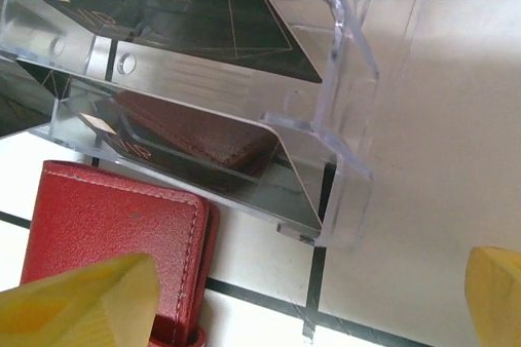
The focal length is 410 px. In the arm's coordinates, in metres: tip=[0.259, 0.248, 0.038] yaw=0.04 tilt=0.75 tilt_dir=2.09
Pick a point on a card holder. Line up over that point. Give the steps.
Card holder: at (117, 227)
Going straight down, the gripper lands at: (347, 256)
Error right in the picture ≈ -0.075 m
Error up in the picture ≈ 0.009 m
Picture right, in the arm's axes = (cos(yaw), sin(yaw)) = (cos(0.04), sin(0.04)) = (0.999, 0.040)
Picture up, in the arm's axes = (-sin(yaw), cos(yaw)) = (-0.040, 0.999)
Move = error right × picture right + error up × picture up = -0.075 × (0.999, 0.040) + 0.009 × (-0.040, 0.999) = (-0.075, 0.006) m
New position = tip + move = (0.259, 0.248) + (-0.075, 0.006) = (0.184, 0.254) m
Length of the move = √((-0.075)² + 0.006²) = 0.075 m
Lined up before moving (within 0.02 m)? 0.075 ≥ 0.02, so no
